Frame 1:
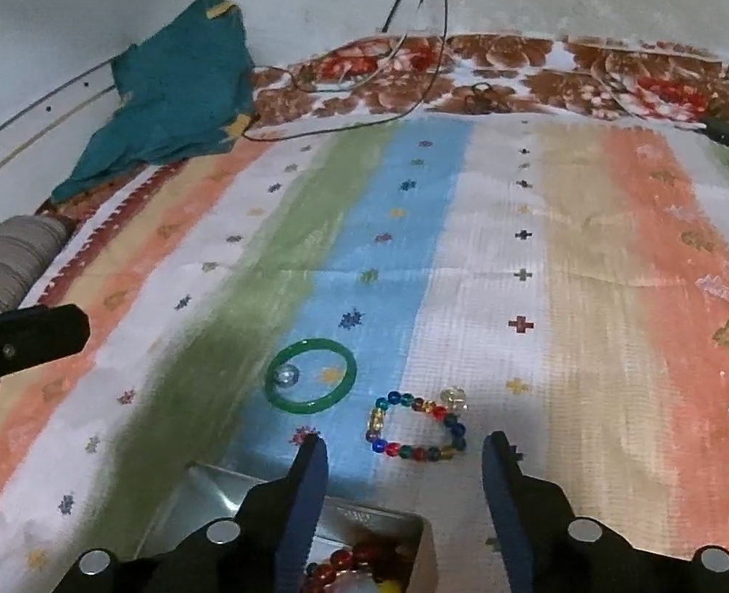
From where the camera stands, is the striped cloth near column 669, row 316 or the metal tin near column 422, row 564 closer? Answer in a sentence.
The metal tin is closer.
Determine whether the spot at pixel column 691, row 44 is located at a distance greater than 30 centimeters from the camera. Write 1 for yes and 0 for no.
1
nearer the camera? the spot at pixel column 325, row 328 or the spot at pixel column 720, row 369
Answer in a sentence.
The spot at pixel column 720, row 369 is nearer.
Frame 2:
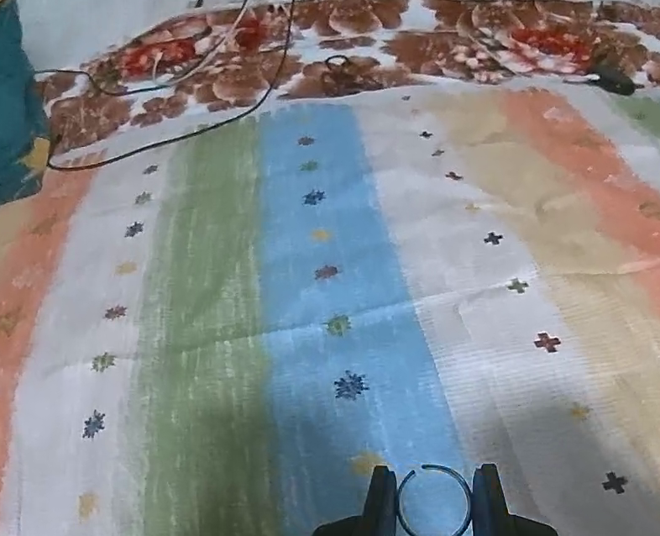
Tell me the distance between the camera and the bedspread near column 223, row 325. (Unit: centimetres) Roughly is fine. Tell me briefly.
Depth: 39 centimeters.
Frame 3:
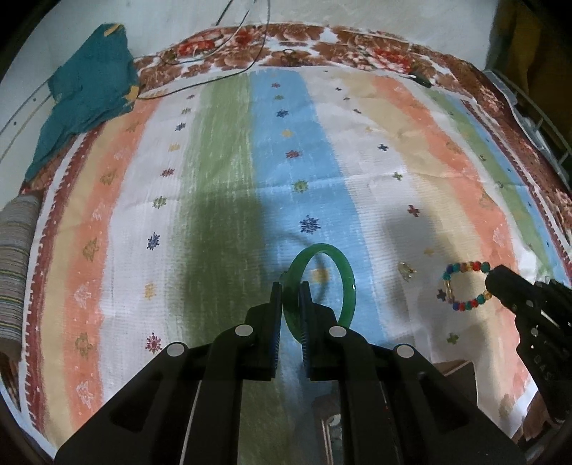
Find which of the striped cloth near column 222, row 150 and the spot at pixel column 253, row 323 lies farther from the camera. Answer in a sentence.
The striped cloth near column 222, row 150 is the more distant one.
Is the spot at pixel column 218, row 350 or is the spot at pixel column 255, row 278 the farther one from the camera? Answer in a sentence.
It's the spot at pixel column 255, row 278.
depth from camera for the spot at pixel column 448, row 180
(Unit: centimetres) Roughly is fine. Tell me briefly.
Looks like 29 centimeters.
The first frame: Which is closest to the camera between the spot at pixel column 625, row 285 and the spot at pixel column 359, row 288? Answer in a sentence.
The spot at pixel column 625, row 285 is closest.
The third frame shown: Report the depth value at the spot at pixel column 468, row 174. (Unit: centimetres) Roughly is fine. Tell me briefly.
30 centimeters, roughly.
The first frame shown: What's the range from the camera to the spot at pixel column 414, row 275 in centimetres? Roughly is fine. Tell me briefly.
About 41 centimeters.
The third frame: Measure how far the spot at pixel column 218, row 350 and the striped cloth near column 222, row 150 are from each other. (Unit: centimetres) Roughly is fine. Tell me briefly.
Straight line: 30 centimeters.
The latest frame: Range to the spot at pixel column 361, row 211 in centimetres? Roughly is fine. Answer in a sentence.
It's about 26 centimeters away.
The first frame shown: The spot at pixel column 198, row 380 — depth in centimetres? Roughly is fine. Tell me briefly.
Looks like 36 centimeters.
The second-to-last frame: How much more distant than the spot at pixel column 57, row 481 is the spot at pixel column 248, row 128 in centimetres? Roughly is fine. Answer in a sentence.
The spot at pixel column 248, row 128 sits 35 centimeters further back.
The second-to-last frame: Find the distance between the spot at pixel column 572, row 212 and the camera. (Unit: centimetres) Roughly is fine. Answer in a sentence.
The spot at pixel column 572, row 212 sits about 46 centimeters away.
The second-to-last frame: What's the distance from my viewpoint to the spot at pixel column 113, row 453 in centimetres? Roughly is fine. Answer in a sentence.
I'd estimate 31 centimeters.
